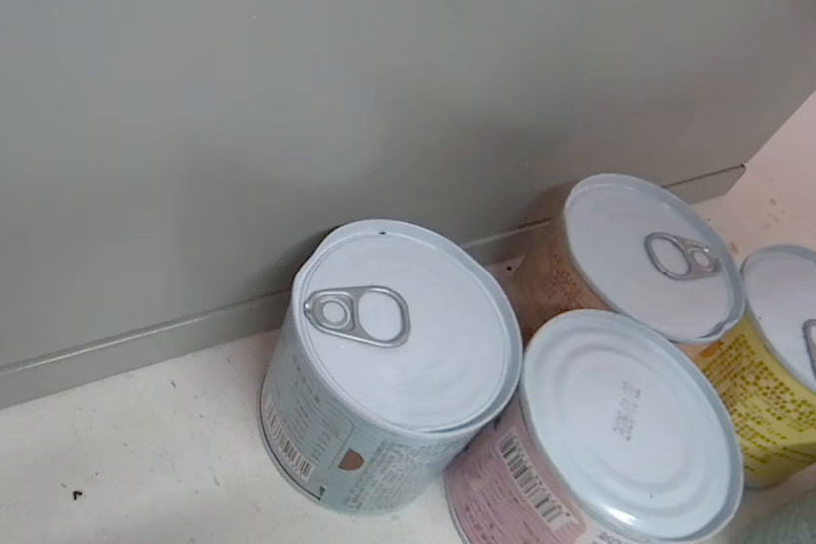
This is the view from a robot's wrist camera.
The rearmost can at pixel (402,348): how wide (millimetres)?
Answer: My estimate is 65 millimetres.
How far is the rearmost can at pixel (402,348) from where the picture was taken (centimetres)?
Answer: The rearmost can at pixel (402,348) sits about 20.4 centimetres away.
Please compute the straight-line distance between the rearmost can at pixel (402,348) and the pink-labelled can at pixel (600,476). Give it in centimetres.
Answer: About 6.7 centimetres.
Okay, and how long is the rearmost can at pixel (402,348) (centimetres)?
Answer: I make the rearmost can at pixel (402,348) about 9.3 centimetres.
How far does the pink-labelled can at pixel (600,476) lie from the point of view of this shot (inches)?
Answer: 7.7 inches.
